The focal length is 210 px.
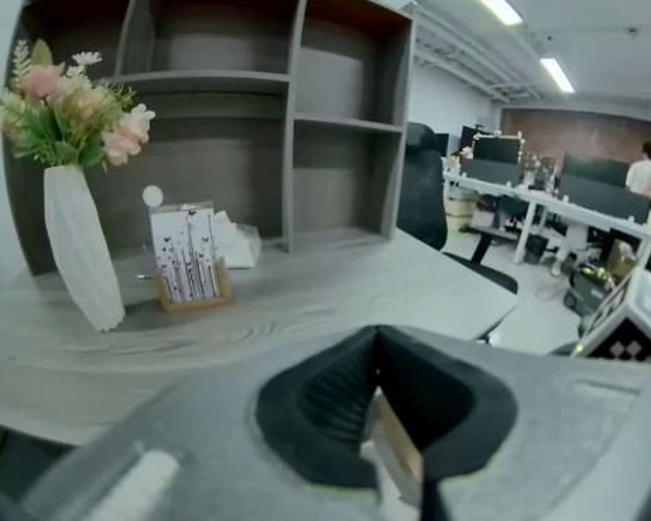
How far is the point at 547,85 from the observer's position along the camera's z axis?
1.571 metres

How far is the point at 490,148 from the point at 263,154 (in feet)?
7.724

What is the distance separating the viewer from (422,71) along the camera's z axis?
2.312 metres

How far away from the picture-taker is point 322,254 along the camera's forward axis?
444 millimetres

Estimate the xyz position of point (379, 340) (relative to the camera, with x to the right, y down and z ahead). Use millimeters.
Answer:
(26, 41, 104)

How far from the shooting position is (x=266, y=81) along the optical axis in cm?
28.4

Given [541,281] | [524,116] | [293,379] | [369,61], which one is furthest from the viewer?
[524,116]

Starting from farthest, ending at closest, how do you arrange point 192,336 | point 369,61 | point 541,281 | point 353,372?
point 541,281, point 369,61, point 192,336, point 353,372

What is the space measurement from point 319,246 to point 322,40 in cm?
49.0

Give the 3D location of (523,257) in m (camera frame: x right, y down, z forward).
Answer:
(2.037, 0.056, 1.661)

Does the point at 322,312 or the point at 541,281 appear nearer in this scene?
the point at 322,312

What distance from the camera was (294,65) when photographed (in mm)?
274

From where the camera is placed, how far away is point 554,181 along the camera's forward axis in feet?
3.922

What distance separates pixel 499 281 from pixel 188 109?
1160 mm

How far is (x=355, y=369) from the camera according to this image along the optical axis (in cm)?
9.1

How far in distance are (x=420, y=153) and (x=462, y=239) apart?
69.89 inches

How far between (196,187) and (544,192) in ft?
8.312

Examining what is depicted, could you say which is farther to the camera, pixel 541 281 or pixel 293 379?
pixel 541 281

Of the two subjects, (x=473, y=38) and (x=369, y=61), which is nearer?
(x=369, y=61)

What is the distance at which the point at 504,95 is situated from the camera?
2.452m

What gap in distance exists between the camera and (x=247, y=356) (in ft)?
0.763

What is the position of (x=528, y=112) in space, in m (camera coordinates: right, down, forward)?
(3.860, -2.765, 2.293)

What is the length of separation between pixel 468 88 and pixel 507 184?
9.140ft
